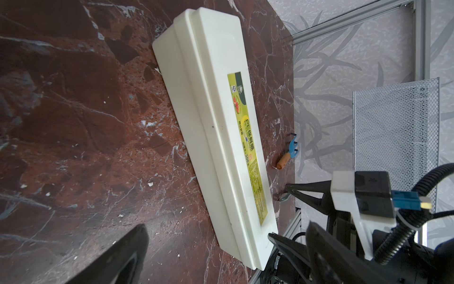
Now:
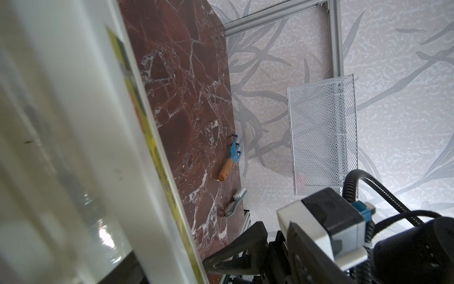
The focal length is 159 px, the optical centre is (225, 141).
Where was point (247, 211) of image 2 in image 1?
[299, 209]
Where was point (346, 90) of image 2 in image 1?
[430, 95]
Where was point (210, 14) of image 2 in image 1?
[282, 29]
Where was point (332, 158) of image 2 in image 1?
[406, 169]
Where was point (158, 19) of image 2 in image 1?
[248, 44]
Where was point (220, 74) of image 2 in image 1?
[286, 80]
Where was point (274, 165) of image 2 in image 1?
[333, 168]
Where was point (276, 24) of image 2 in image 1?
[348, 29]
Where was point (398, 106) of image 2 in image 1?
out of view
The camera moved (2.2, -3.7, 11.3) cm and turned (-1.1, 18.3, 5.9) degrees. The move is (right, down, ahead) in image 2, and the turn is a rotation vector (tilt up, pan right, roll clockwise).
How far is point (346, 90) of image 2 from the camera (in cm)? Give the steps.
Match in image 1: (430, 95)
Lens distortion: small
Without the rotation = (430, 95) rotated by (1.1, -18.3, -5.9) degrees = (329, 91)
Shift in x = 329 - 346 = -17 px
Pixels from centre = 329 - 225 = 104 px
Depth = (focal length * move right - pixels from centre * move ahead) / shift = (159 * 2.2 - 104 * 11.3) / (-17) = (349.8 - 1175.2) / (-17) = -825.4 / (-17) = 48.6 cm
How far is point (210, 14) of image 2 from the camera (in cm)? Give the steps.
Match in image 1: (282, 29)
Lens distortion: small, but non-square pixels can throw off triangulation
Depth ≈ 47.7 cm
